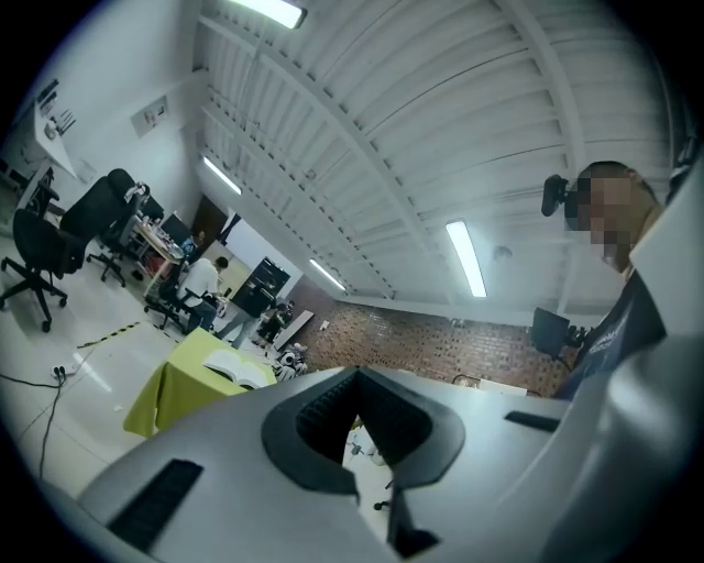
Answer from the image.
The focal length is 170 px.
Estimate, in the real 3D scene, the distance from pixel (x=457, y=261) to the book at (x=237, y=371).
Approximately 8.7 feet.

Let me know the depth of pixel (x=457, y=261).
Approximately 7.1 feet.

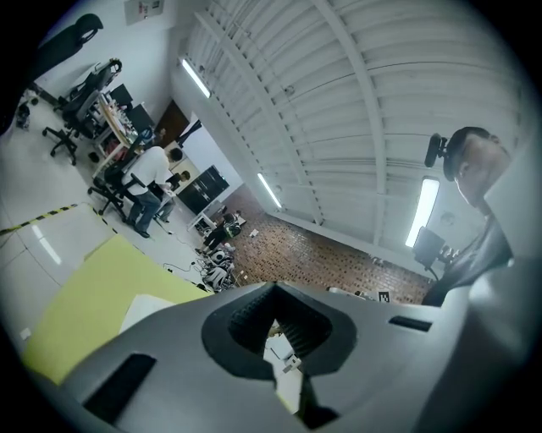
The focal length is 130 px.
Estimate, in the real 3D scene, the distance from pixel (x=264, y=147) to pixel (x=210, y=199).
Approximately 21.8 feet.

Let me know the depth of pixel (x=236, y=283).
Approximately 10.7 feet.

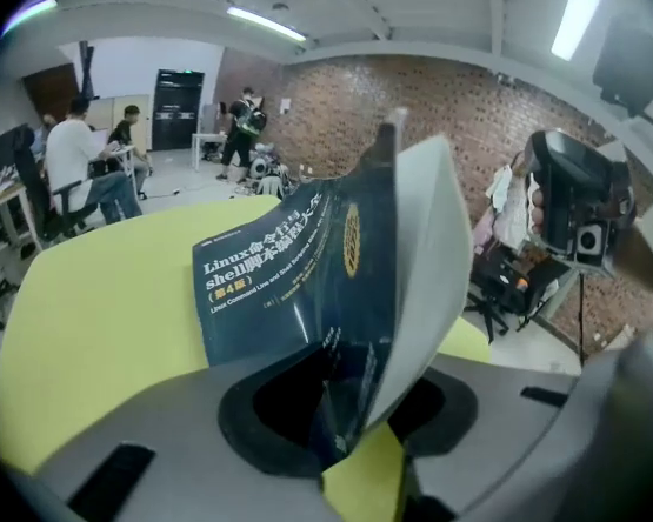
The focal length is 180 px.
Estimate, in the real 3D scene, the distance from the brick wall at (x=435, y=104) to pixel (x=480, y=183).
Approximately 3.6 feet.

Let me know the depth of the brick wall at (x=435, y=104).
Approximately 4.7 feet.

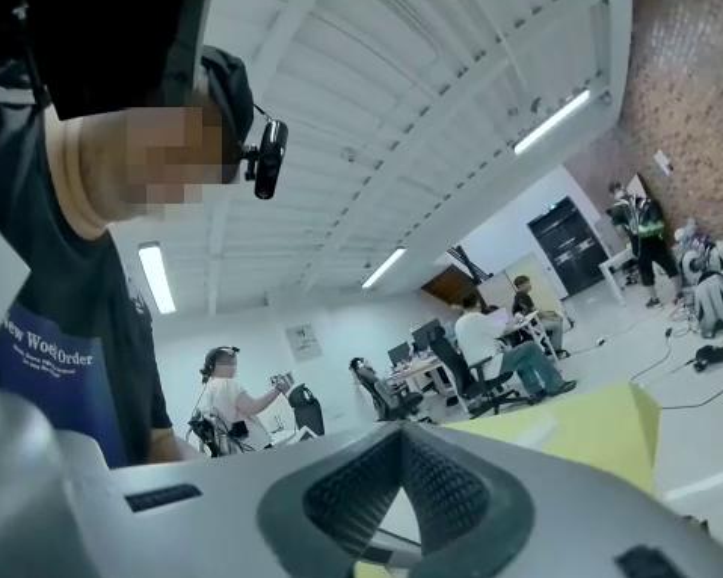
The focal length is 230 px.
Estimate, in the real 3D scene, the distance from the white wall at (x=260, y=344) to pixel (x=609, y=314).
Approximately 18.3 feet.

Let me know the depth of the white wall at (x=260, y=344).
Approximately 11.4 feet.

